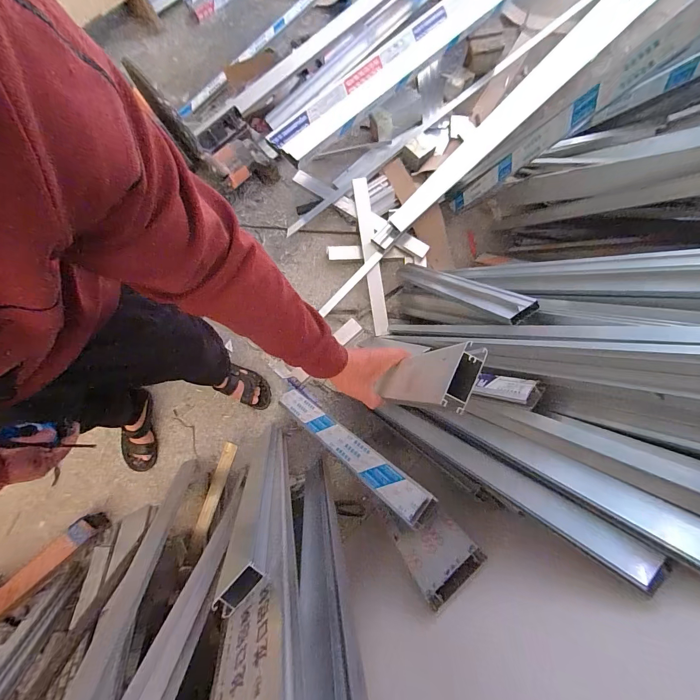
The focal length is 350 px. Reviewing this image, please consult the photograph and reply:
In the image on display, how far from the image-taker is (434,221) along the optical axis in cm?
124.6

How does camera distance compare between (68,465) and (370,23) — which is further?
(370,23)

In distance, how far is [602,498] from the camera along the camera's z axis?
0.405m

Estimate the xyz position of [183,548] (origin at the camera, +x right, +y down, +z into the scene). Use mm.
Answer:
(-531, 632, 1100)

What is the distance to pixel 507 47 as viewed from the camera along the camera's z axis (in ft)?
4.642

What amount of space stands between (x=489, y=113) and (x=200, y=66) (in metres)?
1.202

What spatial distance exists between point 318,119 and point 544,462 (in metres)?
1.196

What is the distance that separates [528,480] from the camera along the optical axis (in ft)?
1.671

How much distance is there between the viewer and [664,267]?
0.514 m

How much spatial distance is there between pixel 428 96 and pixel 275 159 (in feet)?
2.153

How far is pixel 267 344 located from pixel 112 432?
3.518 feet

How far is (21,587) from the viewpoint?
3.443 feet

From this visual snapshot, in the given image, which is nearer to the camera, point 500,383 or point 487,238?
point 500,383

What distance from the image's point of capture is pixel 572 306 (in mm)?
630

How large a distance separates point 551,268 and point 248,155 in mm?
904

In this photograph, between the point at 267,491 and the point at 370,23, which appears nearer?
the point at 267,491

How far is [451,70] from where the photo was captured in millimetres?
1334

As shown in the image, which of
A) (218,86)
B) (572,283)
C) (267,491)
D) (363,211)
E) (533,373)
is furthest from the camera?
(218,86)

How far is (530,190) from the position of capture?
115.2 centimetres

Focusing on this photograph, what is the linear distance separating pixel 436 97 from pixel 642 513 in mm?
1541

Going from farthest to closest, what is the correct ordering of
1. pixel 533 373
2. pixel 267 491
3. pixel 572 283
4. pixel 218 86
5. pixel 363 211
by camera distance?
1. pixel 218 86
2. pixel 363 211
3. pixel 267 491
4. pixel 572 283
5. pixel 533 373

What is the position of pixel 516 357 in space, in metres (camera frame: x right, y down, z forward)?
(0.275, 0.012, 0.570)

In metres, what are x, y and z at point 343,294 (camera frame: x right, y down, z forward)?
(-0.022, -0.199, 1.234)
